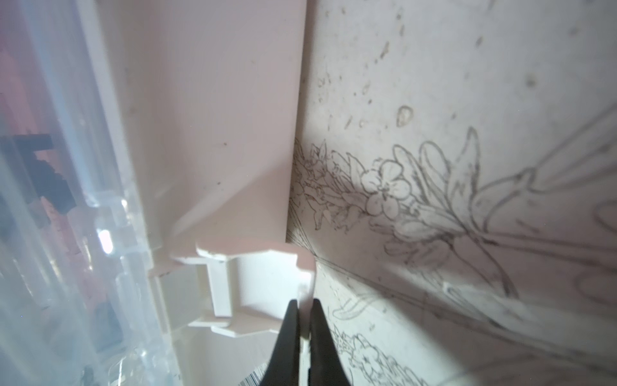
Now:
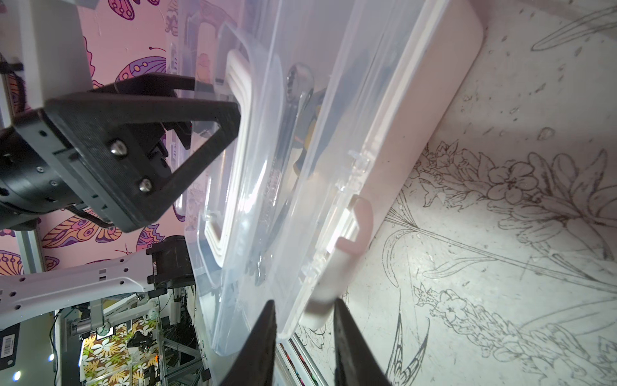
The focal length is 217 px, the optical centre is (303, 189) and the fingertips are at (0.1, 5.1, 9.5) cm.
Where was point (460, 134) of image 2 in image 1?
[325, 132]
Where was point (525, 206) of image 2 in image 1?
[405, 222]
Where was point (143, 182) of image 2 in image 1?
out of view
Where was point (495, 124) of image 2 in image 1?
[353, 111]
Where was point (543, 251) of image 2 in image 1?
[436, 284]
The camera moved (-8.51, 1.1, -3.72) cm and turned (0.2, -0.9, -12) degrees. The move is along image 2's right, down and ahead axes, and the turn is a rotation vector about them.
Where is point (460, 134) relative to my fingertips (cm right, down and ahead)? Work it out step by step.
Match in image 1: (325, 132)
Lens distortion: small
Without the rotation = (325, 132) rotated by (-0.2, 0.9, 12) degrees = (340, 139)
Shift in x = 340 − 460 = -120 px
Pixels from centre = 340 − 303 = 37 px
Depth = (focal length × move right − pixels from centre × move ahead) / shift = (217 × (-8.51) − 37 × (-3.72)) / (-120) = (-1846.67 − (-137.64)) / (-120) = -1709.03 / (-120) = 14.2 cm
Right of the camera ≈ 10.3 cm
Down from the camera ≈ -3.3 cm
From the fingertips = (right, down, depth) − fingertips = (10.3, -3.3, 14.2) − (0.1, 5.1, 9.5) = (10.2, -8.4, 4.7) cm
Between the fingers? no
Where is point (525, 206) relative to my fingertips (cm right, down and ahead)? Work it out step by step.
Match in image 1: (405, 222)
Lens distortion: small
Without the rotation = (405, 222) rotated by (-0.2, 0.9, 12) degrees = (400, 244)
Shift in x = 400 − 525 = -125 px
Pixels from centre = 400 − 303 = 97 px
Depth = (focal length × move right − pixels from centre × move ahead) / shift = (217 × (-8.51) − 97 × (-3.72)) / (-125) = (-1846.67 − (-360.84)) / (-125) = -1485.83 / (-125) = 11.9 cm
Right of the camera = (x − centre x) × depth / focal length = (525 − 303) × 11.9 / 217 = 12.2 cm
Down from the camera = (y − centre y) × depth / focal length = (206 − 189) × 11.9 / 217 = 0.9 cm
From the fingertips = (right, down, depth) − fingertips = (12.2, 0.9, 11.9) − (0.1, 5.1, 9.5) = (12.1, -4.2, 2.4) cm
Between the fingers? no
